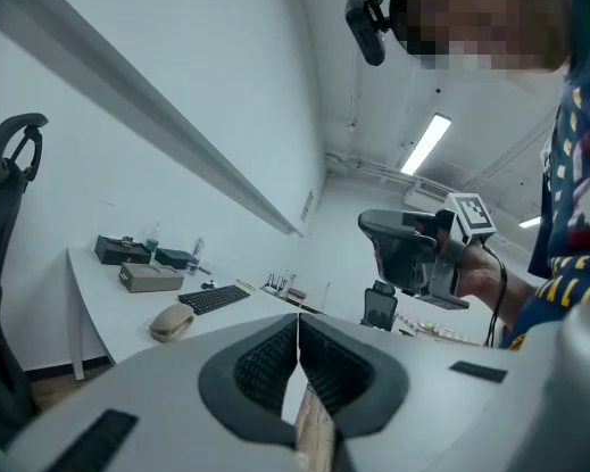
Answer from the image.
how far the case seen at column 171, row 323 from the spot at pixel column 393, row 297
Options: 849 centimetres | 241 centimetres | 452 centimetres
241 centimetres

Does the spot at pixel column 365, row 198 or the case seen at column 171, row 323 sit farther from the camera?
Options: the case seen at column 171, row 323 | the spot at pixel column 365, row 198
the spot at pixel column 365, row 198

what is distance of the spot at pixel column 430, row 250 to the camera
Options: 19 centimetres | 11 centimetres
19 centimetres

Now find how far the spot at pixel column 397, row 187 is from the spot at pixel column 365, row 198.
Options: 18 centimetres | 36 centimetres | 73 centimetres
73 centimetres

I need to know which is nearer the camera, the spot at pixel column 208, row 110 or the spot at pixel column 230, row 283.
Options: the spot at pixel column 230, row 283 | the spot at pixel column 208, row 110
the spot at pixel column 208, row 110

How far is the spot at pixel column 430, row 250 from the spot at pixel column 191, row 203?
Options: 22 centimetres | 39 centimetres | 119 centimetres | 68 centimetres
119 centimetres

Determine whether the spot at pixel column 397, row 187 is positioned at a distance of less than 200 centimetres from the camera.
Options: Yes | No
No

